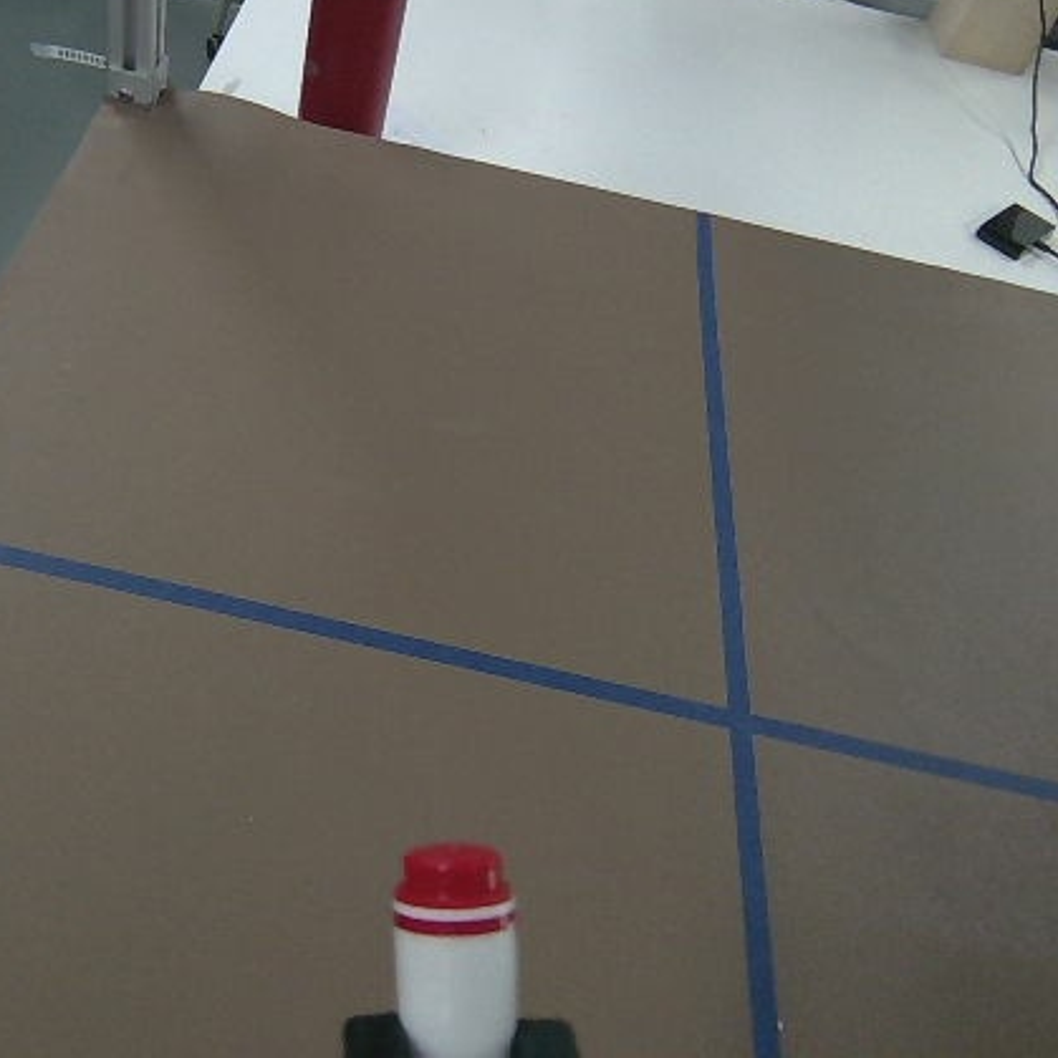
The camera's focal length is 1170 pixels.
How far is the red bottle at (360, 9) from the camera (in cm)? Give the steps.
Actual size ≈ 5.9 cm
Edges: (314, 1), (401, 16)
Size in the image = √((401 - 314)² + (16 - 1)²) = 88 px
Depth = focal length · actual size / size in the image = 1170 · 5.9 / 88 = 78.4 cm
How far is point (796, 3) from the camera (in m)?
1.28
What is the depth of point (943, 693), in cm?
54.1
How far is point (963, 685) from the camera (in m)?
0.55
